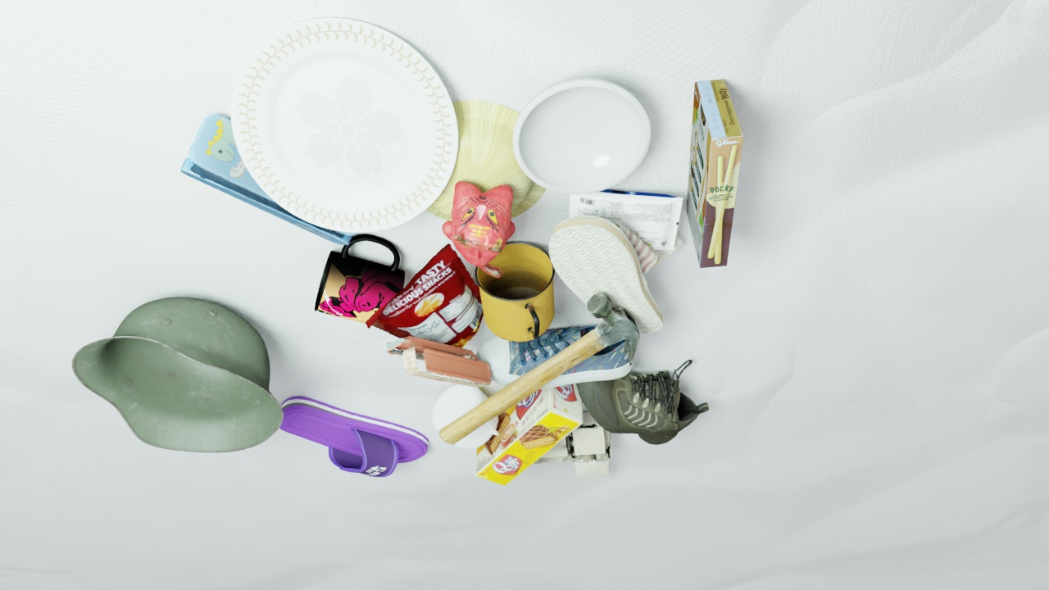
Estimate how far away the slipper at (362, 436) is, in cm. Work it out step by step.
Edges: (281, 407), (427, 450)
Real span across the view ≈ 26.1 cm
Apparent span = √((427 − 281)² + (450 − 407)²) = 152 px
Focal length ≈ 750 px
Depth = focal length × real span ÷ apparent span = 750 × 26.1 ÷ 152 = 128.8 cm
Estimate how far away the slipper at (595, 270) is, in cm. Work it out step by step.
Edges: (548, 254), (660, 311)
Real span across the view ≈ 16.1 cm
Apparent span = √((660 − 548)² + (311 − 254)²) = 126 px
Depth = focal length × real span ÷ apparent span = 750 × 16.1 ÷ 126 = 95.8 cm
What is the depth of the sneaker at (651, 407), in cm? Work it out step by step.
Edges: (601, 426), (707, 403)
Real span across the view ≈ 16.8 cm
Apparent span = √((707 − 601)² + (426 − 403)²) = 108 px
Depth = focal length × real span ÷ apparent span = 750 × 16.8 ÷ 108 = 116.7 cm
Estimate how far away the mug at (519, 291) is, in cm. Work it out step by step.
Edges: (516, 241), (516, 342)
Real span across the view ≈ 13.1 cm
Apparent span = 342 − 241 = 101 px
Depth = focal length × real span ÷ apparent span = 750 × 13.1 ÷ 101 = 97.3 cm
